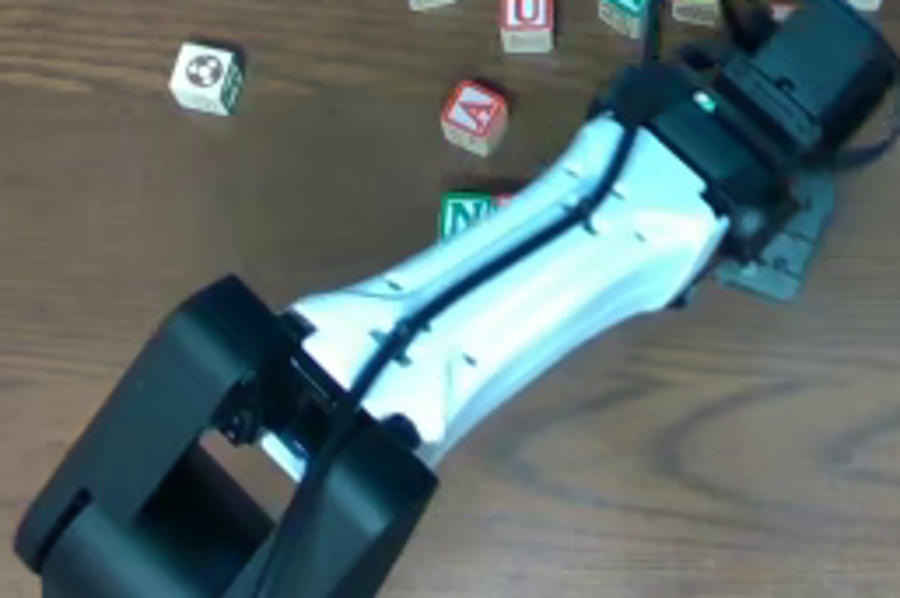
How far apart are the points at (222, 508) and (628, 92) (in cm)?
21.5
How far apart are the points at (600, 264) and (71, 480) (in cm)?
18.0
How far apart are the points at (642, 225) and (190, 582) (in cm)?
19.1
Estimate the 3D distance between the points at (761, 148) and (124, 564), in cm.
27.4
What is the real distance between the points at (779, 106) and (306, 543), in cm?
29.8
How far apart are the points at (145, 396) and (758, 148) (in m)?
0.25
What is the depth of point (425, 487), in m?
0.45
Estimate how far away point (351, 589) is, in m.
0.46
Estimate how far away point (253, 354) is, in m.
0.46
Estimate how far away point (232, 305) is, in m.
0.46
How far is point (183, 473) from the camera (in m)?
0.49
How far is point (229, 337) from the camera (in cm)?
45.7
